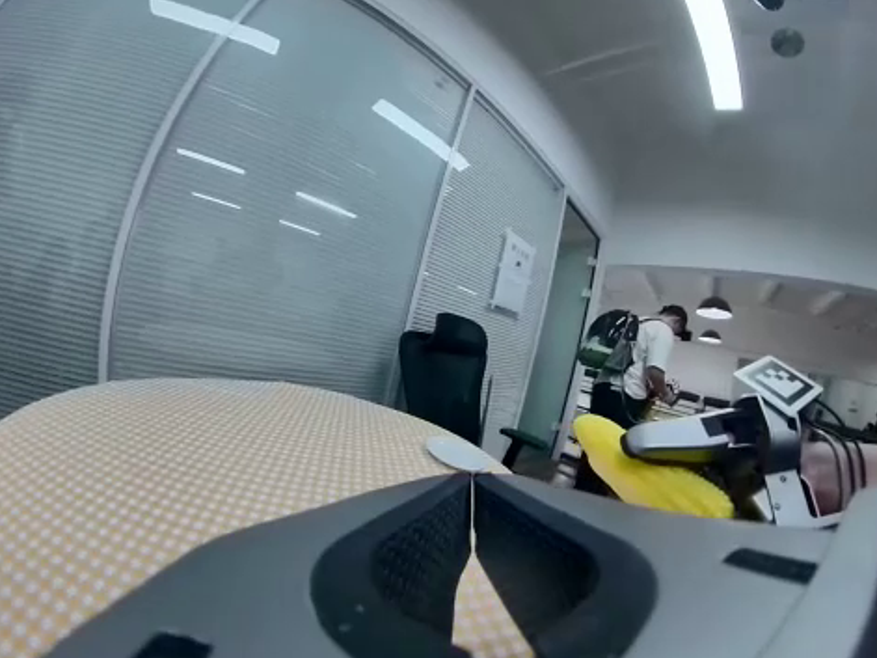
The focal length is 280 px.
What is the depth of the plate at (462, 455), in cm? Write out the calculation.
Actual span ~ 16.4 cm
Opposite edges: (427, 446), (494, 463)
Span in pixels = sqrt((494 - 427)**2 + (463 - 446)**2) = 69 px
Depth = focal length * actual span / span in pixels = 280 * 16.4 / 69 = 66.6 cm
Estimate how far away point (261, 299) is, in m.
0.837
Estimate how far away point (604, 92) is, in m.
1.842
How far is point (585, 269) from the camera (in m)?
2.707
